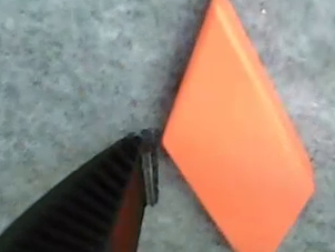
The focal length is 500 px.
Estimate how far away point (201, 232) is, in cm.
13.1
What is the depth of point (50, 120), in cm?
11.7
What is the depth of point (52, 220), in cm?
9.5
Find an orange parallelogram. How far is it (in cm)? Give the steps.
Position in the image: (238, 138)
Edges: (175, 163), (284, 106)
Size in the image = sqrt((284 - 175)^2 + (163 - 106)^2) = 123 px
Actual size: about 2.6 cm
Depth = focal length * actual size / size in the image = 500 * 2.6 / 123 = 10.6 cm
